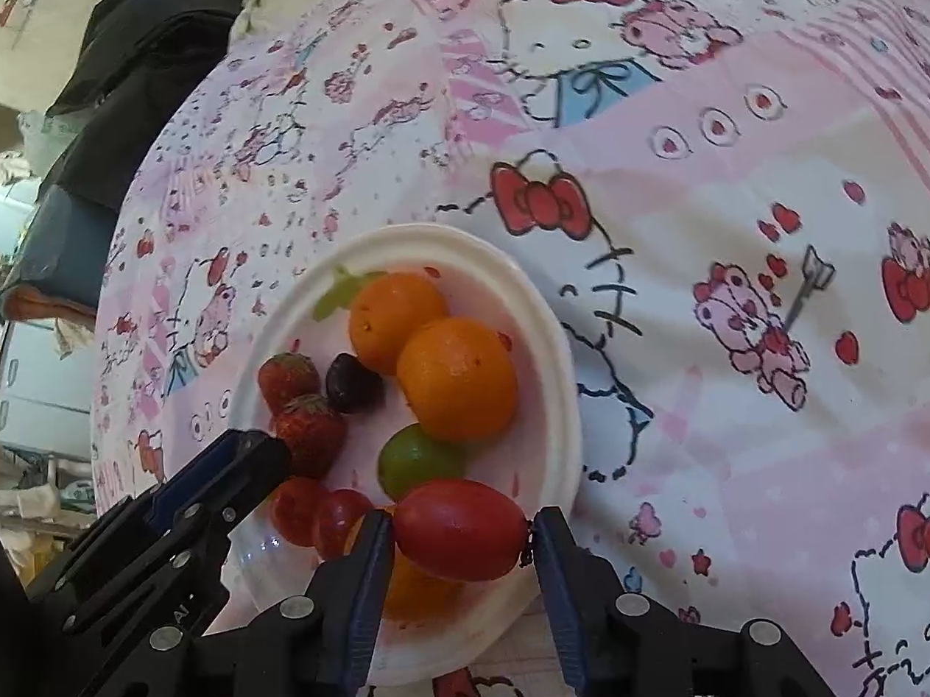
Cutting a strip off one side of this photo to lose the cherry tomato seen at (293, 503) but keep the red oval tomato seen at (456, 529), which side should I cut, left or right? Left.
Suppose something hits the cherry tomato seen at (293, 503) on the side opposite the red oval tomato seen at (456, 529). Does the cherry tomato seen at (293, 503) move left or right in the image? Right.
Relative to the cherry tomato seen at (293, 503), does the red oval tomato seen at (456, 529) belong to the background or the foreground of the shot? The foreground.
